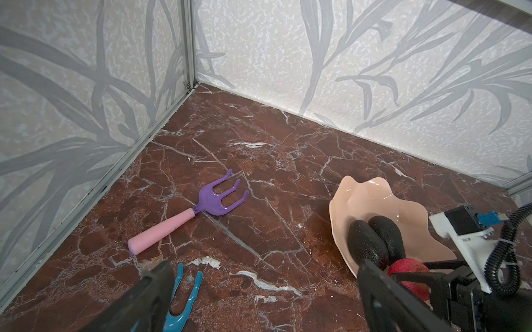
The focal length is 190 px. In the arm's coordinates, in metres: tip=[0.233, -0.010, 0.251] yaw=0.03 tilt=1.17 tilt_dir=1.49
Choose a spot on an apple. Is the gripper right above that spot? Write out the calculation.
Apple: pixel (407, 266)
Where the gripper would land: (223, 312)
Error right in the image ≈ 0.286 m
Error up in the image ≈ 0.051 m
Image right, in the arm's axes = (cos(yaw), sin(yaw)) = (cos(0.03), sin(0.03)) = (1.000, 0.030)
Image up, in the arm's axes = (-sin(yaw), cos(yaw)) = (-0.030, 1.000)
Move = error right · image right + error up · image up = 0.286 · (1.000, 0.030) + 0.051 · (-0.030, 1.000) = (0.284, 0.060) m
New position = tip + move = (0.233, -0.010) + (0.284, 0.060) = (0.517, 0.050) m
Distance to move = √(0.284² + 0.060²) = 0.290 m
Lined up (within 0.02 m)? 0.290 ≥ 0.02, so no
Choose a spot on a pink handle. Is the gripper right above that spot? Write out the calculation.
Pink handle: pixel (162, 231)
Where the gripper would land: (223, 312)
Error right in the image ≈ -0.113 m
Error up in the image ≈ 0.098 m
Image right, in the arm's axes = (cos(yaw), sin(yaw)) = (cos(0.03), sin(0.03)) = (1.000, 0.030)
Image up, in the arm's axes = (-sin(yaw), cos(yaw)) = (-0.030, 1.000)
Move = error right · image right + error up · image up = -0.113 · (1.000, 0.030) + 0.098 · (-0.030, 1.000) = (-0.116, 0.095) m
New position = tip + move = (0.233, -0.010) + (-0.116, 0.095) = (0.117, 0.085) m
Distance to move = √((-0.116)² + 0.095²) = 0.150 m
Lined up (within 0.02 m)? 0.150 ≥ 0.02, so no
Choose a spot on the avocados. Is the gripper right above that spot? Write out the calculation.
Avocados: pixel (366, 238)
Where the gripper would land: (223, 312)
Error right in the image ≈ 0.238 m
Error up in the image ≈ 0.097 m
Image right, in the arm's axes = (cos(yaw), sin(yaw)) = (cos(0.03), sin(0.03)) = (1.000, 0.030)
Image up, in the arm's axes = (-sin(yaw), cos(yaw)) = (-0.030, 1.000)
Move = error right · image right + error up · image up = 0.238 · (1.000, 0.030) + 0.097 · (-0.030, 1.000) = (0.235, 0.104) m
New position = tip + move = (0.233, -0.010) + (0.235, 0.104) = (0.468, 0.094) m
Distance to move = √(0.235² + 0.104²) = 0.257 m
Lined up (within 0.02 m)? 0.257 ≥ 0.02, so no
